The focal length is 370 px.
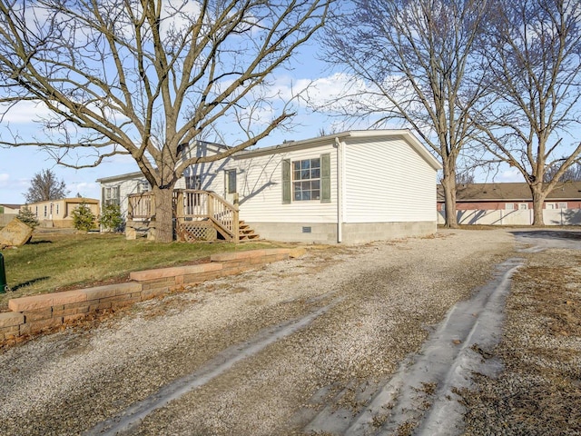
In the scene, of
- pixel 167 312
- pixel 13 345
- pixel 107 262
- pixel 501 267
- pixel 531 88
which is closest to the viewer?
pixel 13 345

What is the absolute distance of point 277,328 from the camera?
4.34 meters

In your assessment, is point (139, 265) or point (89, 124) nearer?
point (139, 265)

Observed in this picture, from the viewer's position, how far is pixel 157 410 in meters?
2.71

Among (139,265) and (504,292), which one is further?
(139,265)

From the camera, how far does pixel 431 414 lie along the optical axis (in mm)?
2488

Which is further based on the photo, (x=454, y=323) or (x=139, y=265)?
(x=139, y=265)

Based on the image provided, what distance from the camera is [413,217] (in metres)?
16.5

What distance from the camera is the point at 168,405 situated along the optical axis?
2766 millimetres

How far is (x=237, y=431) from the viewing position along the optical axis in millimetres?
2436

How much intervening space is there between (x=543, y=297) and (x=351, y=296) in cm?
265

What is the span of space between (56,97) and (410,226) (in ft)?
44.8

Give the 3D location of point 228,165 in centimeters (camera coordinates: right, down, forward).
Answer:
(-266, -223, 1587)

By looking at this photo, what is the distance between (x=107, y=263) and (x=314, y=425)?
806 centimetres

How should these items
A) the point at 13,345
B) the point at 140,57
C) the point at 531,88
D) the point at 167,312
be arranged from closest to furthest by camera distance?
the point at 13,345, the point at 167,312, the point at 140,57, the point at 531,88

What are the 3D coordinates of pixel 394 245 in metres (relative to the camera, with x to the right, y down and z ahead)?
(3.37, 0.90, 12.01)

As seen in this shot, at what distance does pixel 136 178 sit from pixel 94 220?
4.31 metres

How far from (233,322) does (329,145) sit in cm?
875

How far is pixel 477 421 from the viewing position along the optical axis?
2.38 metres

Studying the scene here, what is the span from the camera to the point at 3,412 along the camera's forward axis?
276cm

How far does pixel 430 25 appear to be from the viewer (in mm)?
21109

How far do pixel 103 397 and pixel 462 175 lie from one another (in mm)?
27257

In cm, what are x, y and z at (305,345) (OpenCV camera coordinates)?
(15, 131, 380)
